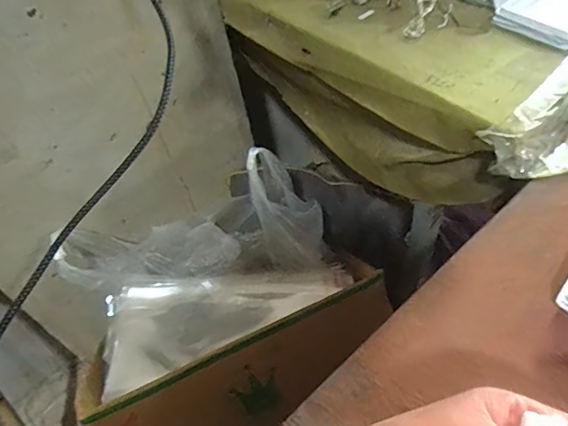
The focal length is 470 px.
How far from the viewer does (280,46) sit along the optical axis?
65.9 centimetres

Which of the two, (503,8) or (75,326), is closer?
(503,8)

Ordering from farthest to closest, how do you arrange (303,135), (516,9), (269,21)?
(303,135) → (269,21) → (516,9)

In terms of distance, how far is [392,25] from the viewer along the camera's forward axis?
0.577 meters

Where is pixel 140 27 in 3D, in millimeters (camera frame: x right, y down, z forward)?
(-193, -250, 652)

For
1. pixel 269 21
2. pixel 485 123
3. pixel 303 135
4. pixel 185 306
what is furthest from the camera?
pixel 303 135

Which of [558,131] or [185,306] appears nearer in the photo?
[558,131]

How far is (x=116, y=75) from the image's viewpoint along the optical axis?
0.649m

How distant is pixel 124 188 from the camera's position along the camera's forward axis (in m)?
0.720

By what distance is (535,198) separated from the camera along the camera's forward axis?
0.434 metres

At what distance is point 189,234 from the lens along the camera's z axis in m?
0.711

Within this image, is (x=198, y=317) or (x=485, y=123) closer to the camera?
(x=485, y=123)

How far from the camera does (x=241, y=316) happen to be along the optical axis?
746mm

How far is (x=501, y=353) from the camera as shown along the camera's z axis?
34.5cm

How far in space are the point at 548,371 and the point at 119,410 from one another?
0.476 meters

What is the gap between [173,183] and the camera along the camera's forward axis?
0.822 meters

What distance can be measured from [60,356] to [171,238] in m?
0.641

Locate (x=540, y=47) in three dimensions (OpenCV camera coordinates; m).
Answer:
(0.289, -0.186, 0.514)

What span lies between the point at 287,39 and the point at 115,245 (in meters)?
0.405

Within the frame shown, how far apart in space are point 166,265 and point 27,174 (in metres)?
0.238

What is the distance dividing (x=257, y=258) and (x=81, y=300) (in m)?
0.288

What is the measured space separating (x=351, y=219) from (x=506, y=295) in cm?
55.5

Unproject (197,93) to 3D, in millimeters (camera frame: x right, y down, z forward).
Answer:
(-135, -188, 751)
